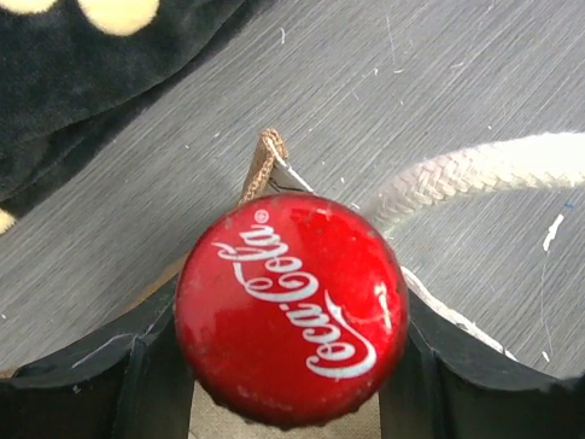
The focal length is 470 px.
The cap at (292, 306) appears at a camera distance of 9 cm.
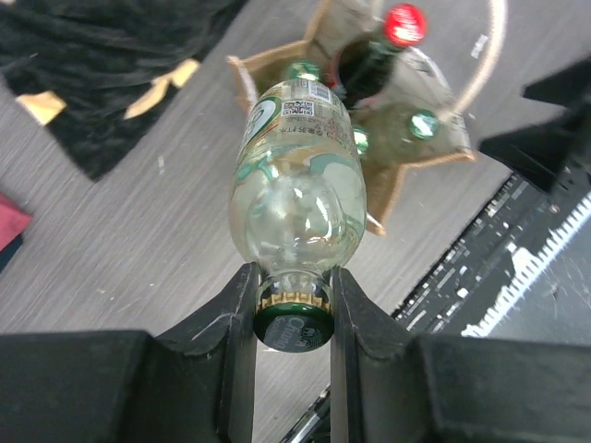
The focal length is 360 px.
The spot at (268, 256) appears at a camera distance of 14 cm.
